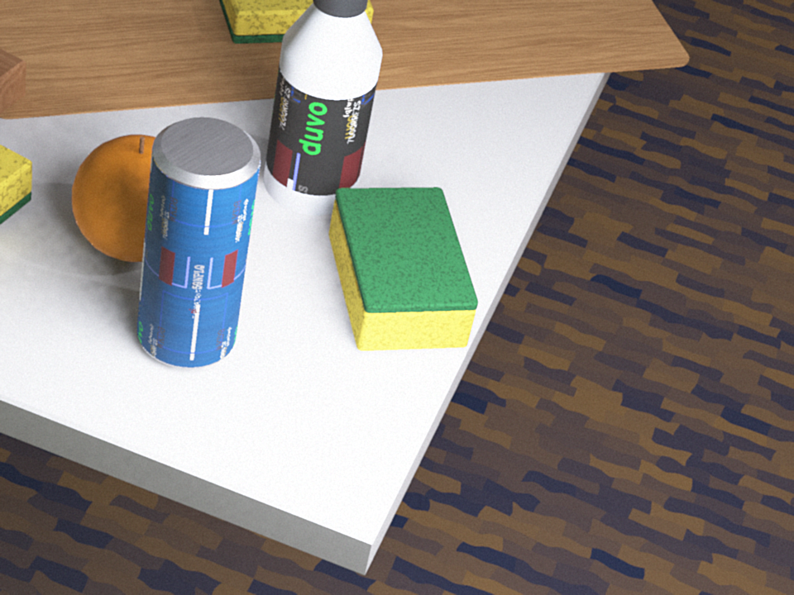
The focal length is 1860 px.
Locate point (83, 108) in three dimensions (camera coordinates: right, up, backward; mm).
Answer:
(-189, 114, -1122)

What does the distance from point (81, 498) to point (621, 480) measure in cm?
53.9

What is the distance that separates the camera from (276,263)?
1052mm

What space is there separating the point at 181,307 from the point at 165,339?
2.8 centimetres

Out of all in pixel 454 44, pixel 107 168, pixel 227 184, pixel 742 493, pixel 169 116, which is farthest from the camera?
pixel 742 493

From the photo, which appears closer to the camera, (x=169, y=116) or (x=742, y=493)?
(x=169, y=116)

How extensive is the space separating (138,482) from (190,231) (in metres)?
0.137

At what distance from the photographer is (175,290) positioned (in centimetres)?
94.0

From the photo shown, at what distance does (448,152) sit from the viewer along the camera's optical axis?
1.148 metres

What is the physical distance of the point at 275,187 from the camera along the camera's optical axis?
3.558ft

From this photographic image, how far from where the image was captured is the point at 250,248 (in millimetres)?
1058

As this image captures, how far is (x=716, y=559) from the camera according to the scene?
182.7cm

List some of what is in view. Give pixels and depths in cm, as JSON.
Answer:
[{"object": "can", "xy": [196, 240], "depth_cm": 91.5}]

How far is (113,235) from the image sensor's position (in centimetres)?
99.7

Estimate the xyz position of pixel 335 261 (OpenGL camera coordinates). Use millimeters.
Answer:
(-35, 20, -1057)

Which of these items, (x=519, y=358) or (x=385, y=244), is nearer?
(x=385, y=244)

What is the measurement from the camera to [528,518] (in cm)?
182.7

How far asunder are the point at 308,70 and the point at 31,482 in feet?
2.810
